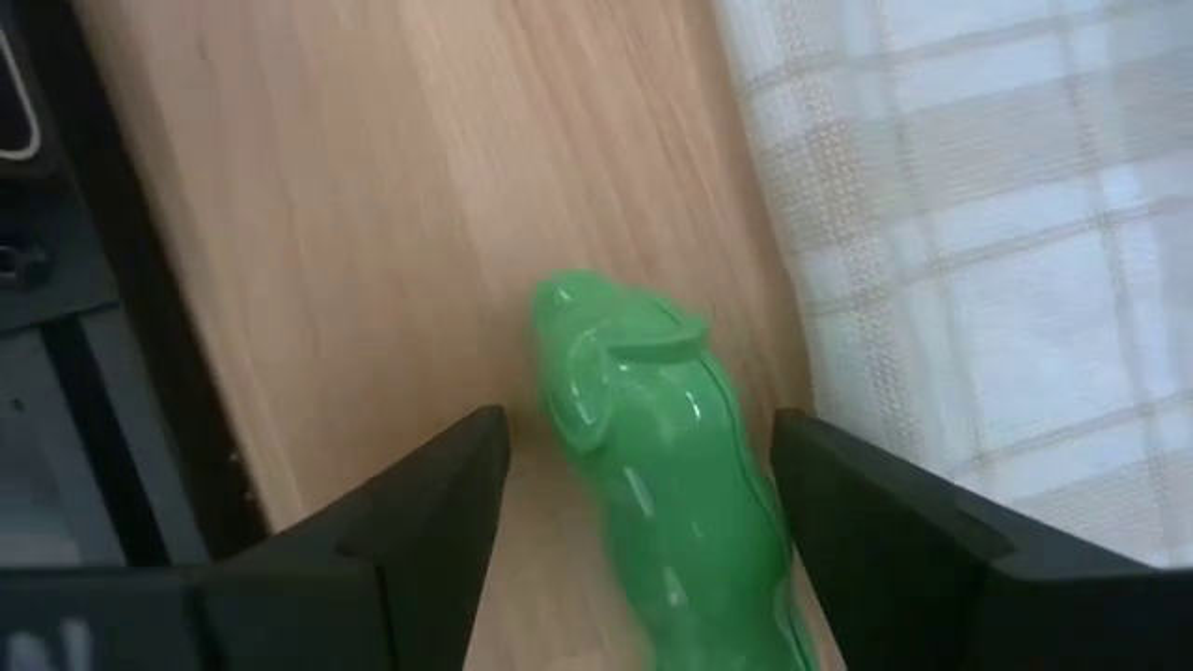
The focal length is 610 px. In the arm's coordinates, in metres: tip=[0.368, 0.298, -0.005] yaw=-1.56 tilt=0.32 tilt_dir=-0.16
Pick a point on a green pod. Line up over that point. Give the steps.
Green pod: at (640, 399)
Where the gripper would land: (653, 433)
Error right in the image ≈ -0.004 m
Error up in the image ≈ 0.009 m
Image right, in the arm's axes = (cos(yaw), sin(yaw)) = (cos(-1.56), sin(-1.56)) = (0.011, -1.000)
Image up, in the arm's axes = (-sin(yaw), cos(yaw)) = (1.000, 0.011)
Move = error right × image right + error up × image up = -0.004 × (0.011, -1.000) + 0.009 × (1.000, 0.011) = (0.009, 0.004) m
Goal = tip + move = (0.368, 0.298) + (0.009, 0.004) = (0.377, 0.302) m
Distance to move = √(0.009² + 0.004²) = 0.010 m
Lined up to begin with (within 0.02 m)? 0.010 < 0.02, so yes
